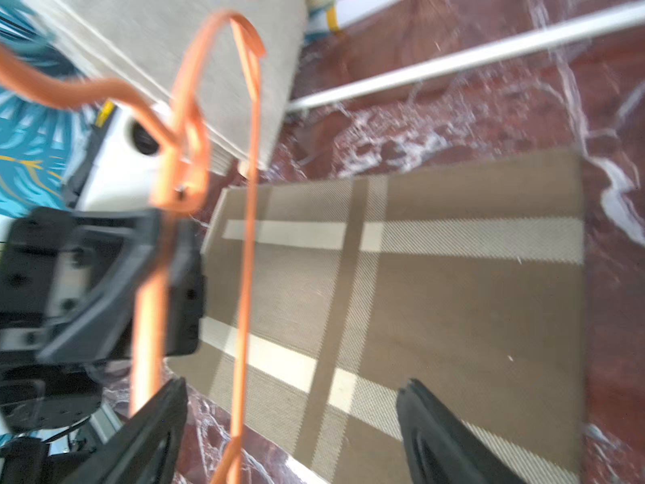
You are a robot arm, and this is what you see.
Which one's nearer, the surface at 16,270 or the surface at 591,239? surface at 16,270
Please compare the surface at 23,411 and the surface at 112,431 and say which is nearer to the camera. surface at 23,411
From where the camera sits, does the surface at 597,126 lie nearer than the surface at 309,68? yes
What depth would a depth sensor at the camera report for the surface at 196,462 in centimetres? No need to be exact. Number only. 32
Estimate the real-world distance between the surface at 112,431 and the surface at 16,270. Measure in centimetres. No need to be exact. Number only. 47
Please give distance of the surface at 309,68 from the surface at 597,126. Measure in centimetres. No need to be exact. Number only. 40
